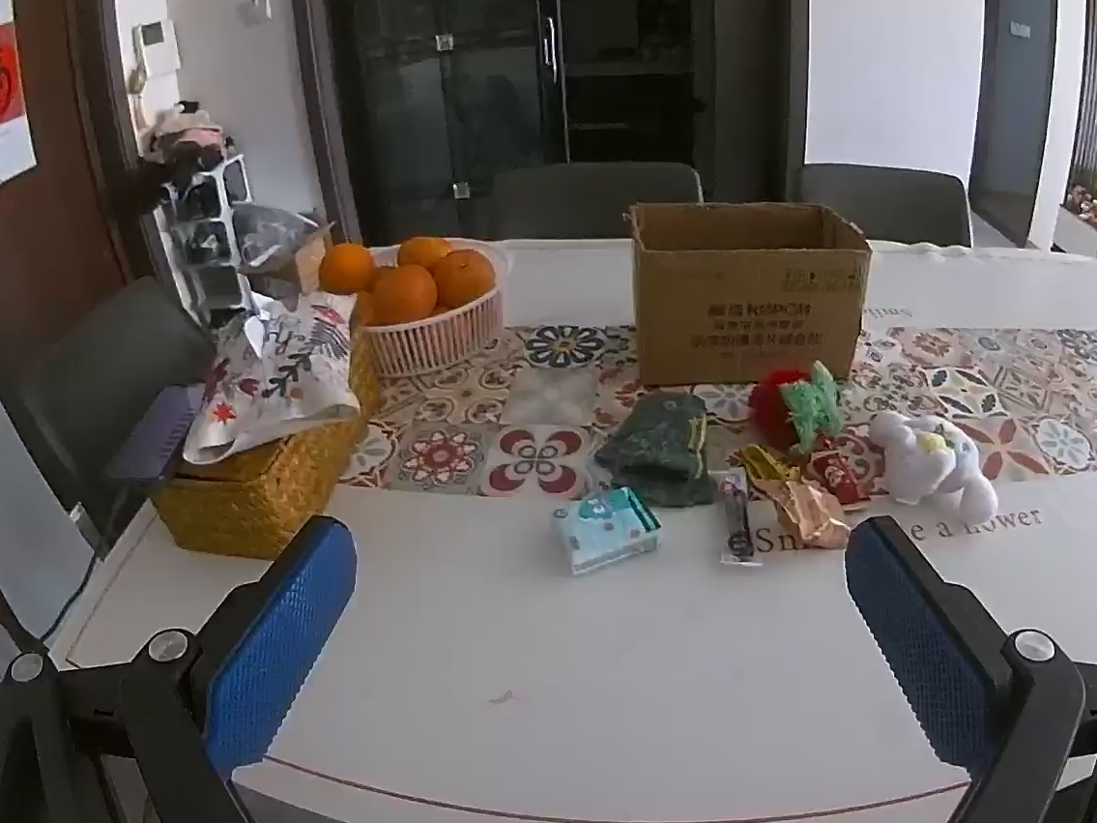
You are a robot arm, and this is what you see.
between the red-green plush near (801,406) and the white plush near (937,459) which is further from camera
My answer is the red-green plush.
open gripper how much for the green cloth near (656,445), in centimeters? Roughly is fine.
Probably around 10 centimeters.
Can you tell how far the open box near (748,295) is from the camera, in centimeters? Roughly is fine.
It's 56 centimeters away.
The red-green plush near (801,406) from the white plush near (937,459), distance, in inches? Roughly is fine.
I get 5 inches.
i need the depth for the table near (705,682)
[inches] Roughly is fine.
It's roughly 13 inches from the lens.
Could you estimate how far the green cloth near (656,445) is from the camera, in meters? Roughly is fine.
The camera is 0.49 meters from the green cloth near (656,445).
